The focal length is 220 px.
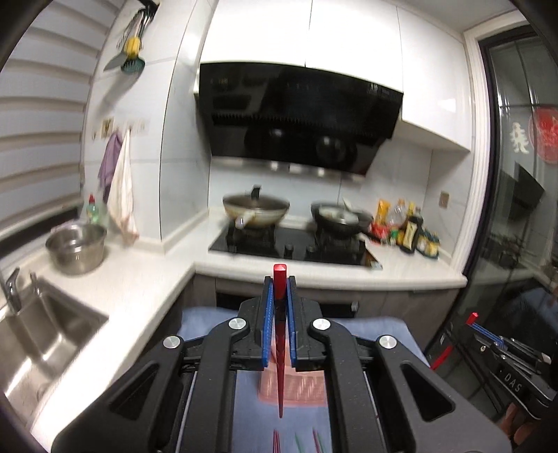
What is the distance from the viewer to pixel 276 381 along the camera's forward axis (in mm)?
306

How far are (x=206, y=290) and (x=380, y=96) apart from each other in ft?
3.575

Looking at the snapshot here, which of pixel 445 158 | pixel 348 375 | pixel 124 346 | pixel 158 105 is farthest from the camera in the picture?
pixel 445 158

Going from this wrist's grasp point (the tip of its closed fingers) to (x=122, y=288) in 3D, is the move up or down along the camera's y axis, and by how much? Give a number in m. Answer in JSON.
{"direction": "down", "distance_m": 0.154}

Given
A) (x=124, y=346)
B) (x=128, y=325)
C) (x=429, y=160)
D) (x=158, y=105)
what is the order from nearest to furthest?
(x=124, y=346)
(x=128, y=325)
(x=158, y=105)
(x=429, y=160)

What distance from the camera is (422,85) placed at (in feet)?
2.278

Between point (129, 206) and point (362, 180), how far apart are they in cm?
119.2

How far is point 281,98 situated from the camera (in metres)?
0.786

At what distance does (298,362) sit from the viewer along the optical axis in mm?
65

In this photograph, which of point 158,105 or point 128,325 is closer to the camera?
point 128,325

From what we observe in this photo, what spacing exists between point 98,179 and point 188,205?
0.470 metres

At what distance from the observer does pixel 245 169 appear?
1.234 meters

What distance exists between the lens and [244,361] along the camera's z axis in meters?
0.066

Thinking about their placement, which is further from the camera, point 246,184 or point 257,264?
point 246,184

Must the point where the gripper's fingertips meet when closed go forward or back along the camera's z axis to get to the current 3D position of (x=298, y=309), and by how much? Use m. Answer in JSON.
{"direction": "back", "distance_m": 0.037}

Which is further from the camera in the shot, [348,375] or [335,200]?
[335,200]

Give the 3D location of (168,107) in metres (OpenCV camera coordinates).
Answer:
(-0.397, -0.427, 0.609)

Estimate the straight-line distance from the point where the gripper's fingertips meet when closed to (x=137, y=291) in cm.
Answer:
59.1

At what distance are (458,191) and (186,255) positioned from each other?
144.7 centimetres

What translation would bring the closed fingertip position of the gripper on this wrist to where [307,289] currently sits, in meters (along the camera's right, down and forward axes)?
(0.107, 0.206, 0.658)

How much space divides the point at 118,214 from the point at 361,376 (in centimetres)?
85.3

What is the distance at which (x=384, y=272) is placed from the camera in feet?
2.769

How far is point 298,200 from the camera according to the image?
128.6cm

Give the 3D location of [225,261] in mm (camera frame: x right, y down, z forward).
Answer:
(-205, 136, 787)

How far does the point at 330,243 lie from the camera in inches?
41.08

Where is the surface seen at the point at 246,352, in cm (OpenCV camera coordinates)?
(-1.2, 4.6, 6.8)

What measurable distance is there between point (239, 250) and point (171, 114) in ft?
2.028
